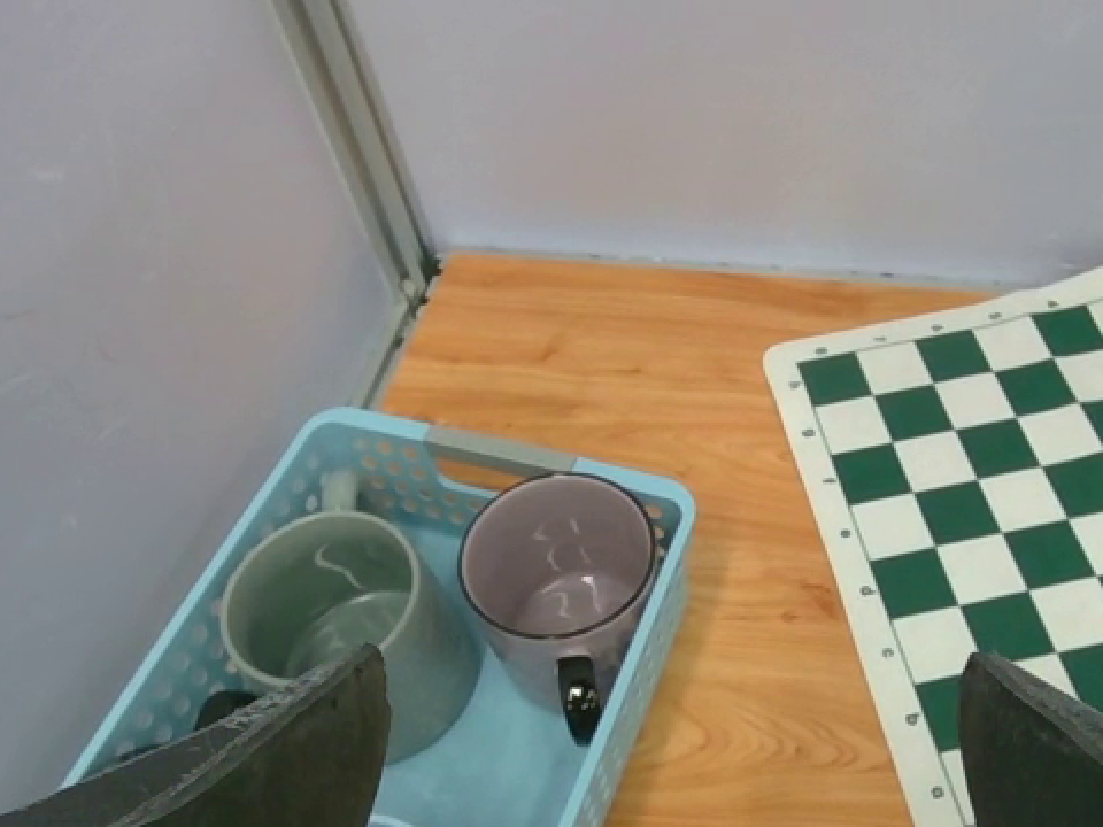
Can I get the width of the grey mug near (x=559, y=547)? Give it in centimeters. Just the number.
8.7
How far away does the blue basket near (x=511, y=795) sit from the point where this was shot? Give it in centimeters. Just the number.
47.1
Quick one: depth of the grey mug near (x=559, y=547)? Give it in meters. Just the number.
0.491
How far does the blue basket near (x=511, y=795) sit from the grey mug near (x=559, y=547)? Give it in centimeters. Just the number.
12.1
